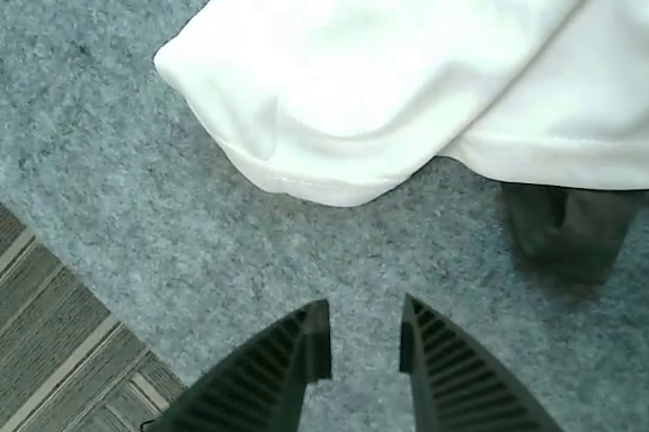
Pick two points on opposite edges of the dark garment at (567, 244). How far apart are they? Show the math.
Actual size ≈ 3.3 cm
Edge pixels: (565, 276), (571, 189)
Size in pixels = √((571 − 565)² + (276 − 189)²) = 87 px
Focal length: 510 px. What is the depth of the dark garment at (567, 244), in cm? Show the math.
Distance = focal length × actual size ÷ size in pixels = 510 × 3.3 ÷ 87 = 19.3 cm
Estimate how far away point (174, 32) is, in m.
0.20
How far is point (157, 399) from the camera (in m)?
0.97
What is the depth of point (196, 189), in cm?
21.3
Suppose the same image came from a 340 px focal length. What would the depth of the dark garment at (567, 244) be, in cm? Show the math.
Distance = focal length × actual size ÷ size in pixels = 340 × 3.3 ÷ 87 = 12.9 cm
